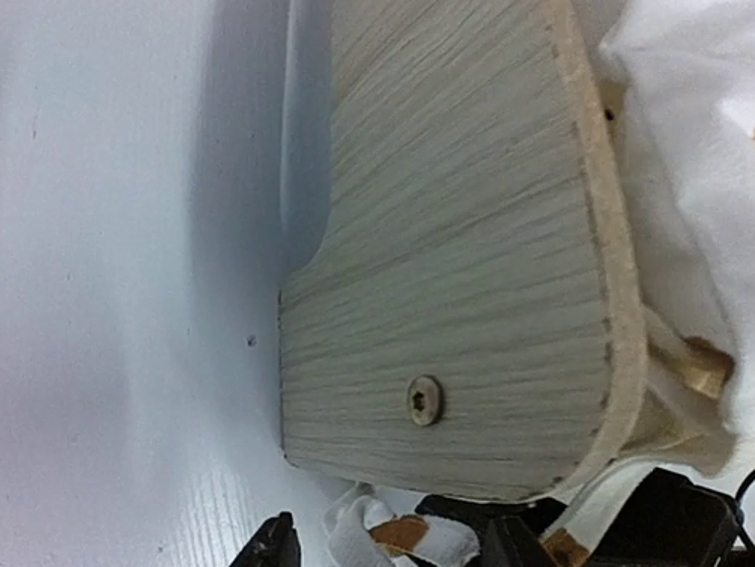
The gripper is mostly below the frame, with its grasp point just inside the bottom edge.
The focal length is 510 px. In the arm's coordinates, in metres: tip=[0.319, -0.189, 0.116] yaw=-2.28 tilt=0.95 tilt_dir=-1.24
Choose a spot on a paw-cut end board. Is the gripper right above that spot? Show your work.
Paw-cut end board: pixel (474, 266)
Spot straight below the gripper: (232, 495)
Gap right in the image ≈ 0.013 m
Gap up in the image ≈ 0.059 m
Image right, in the arm's axes = (cos(yaw), sin(yaw)) = (cos(-2.28), sin(-2.28)) = (-0.651, -0.759)
Image up, in the arm's axes = (-sin(yaw), cos(yaw)) = (0.759, -0.651)
Move = gap right × image right + gap up × image up = 0.013 × (-0.651, -0.759) + 0.059 × (0.759, -0.651) = (0.036, -0.048) m
Goal = tip + move = (0.319, -0.189) + (0.036, -0.048) = (0.355, -0.237) m
Length of the move = √(0.036² + (-0.048)²) = 0.060 m
Lined up (within 0.02 m)? 0.060 ≥ 0.02, so no
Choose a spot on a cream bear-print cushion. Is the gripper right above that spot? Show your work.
Cream bear-print cushion: pixel (745, 93)
Spot straight below the gripper: (232, 495)
Gap right in the image ≈ 0.061 m
Gap up in the image ≈ 0.100 m
Image right, in the arm's axes = (cos(yaw), sin(yaw)) = (cos(-2.28), sin(-2.28)) = (-0.651, -0.759)
Image up, in the arm's axes = (-sin(yaw), cos(yaw)) = (0.759, -0.651)
Move = gap right × image right + gap up × image up = 0.061 × (-0.651, -0.759) + 0.100 × (0.759, -0.651) = (0.036, -0.111) m
Goal = tip + move = (0.319, -0.189) + (0.036, -0.111) = (0.355, -0.300) m
Length of the move = √(0.036² + (-0.111)²) = 0.117 m
Lined up (within 0.02 m)? 0.117 ≥ 0.02, so no
